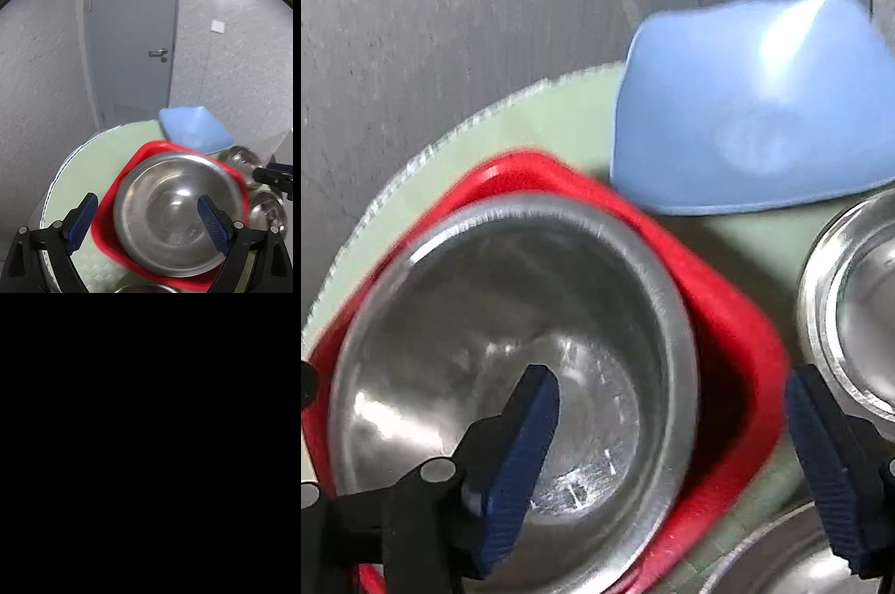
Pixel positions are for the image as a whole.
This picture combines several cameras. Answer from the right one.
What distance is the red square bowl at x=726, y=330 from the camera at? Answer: 7.1 inches.
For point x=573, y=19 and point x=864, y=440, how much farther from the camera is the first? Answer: 52.0 inches.
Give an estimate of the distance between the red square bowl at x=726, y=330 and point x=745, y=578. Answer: 3.8 inches.
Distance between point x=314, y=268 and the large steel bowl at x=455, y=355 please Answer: 52.0 inches.
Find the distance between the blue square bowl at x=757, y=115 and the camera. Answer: 12.0 inches.
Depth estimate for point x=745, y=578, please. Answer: 5.9 inches.
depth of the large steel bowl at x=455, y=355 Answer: 10.6 inches.
